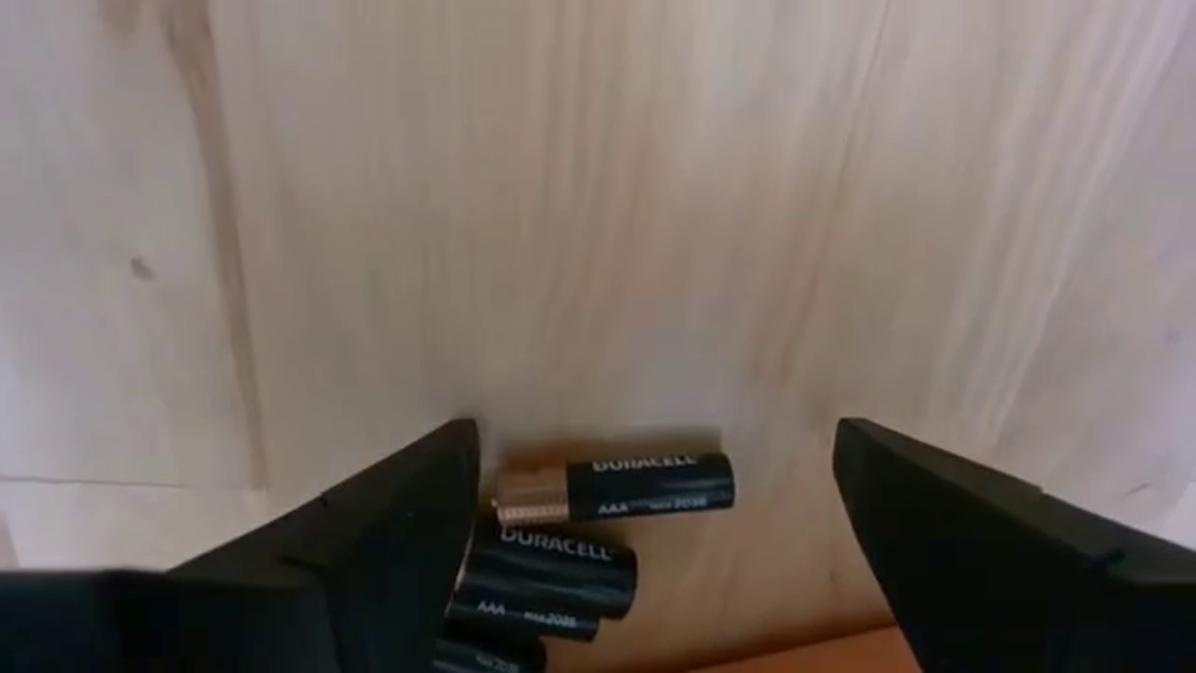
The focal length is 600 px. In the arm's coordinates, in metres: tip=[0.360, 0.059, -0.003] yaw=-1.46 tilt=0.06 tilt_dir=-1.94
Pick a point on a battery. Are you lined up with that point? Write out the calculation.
Battery: pixel (628, 486)
Where the gripper would land: (658, 441)
Error right in the image ≈ -0.006 m
Error up in the image ≈ -0.006 m
Image right, in the arm's axes = (cos(yaw), sin(yaw)) = (cos(-1.46), sin(-1.46)) = (0.111, -0.994)
Image up, in the arm's axes = (-sin(yaw), cos(yaw)) = (0.994, 0.111)
Move = error right * image right + error up * image up = -0.006 * (0.111, -0.994) + (-0.006) * (0.994, 0.111) = (-0.007, 0.005) m
Goal = tip + move = (0.360, 0.059) + (-0.007, 0.005) = (0.353, 0.064) m
Length of the move = sqrt((-0.007)^2 + 0.005^2) = 0.009 m
Lined up (within 0.02 m)? 0.009 < 0.02, so yes
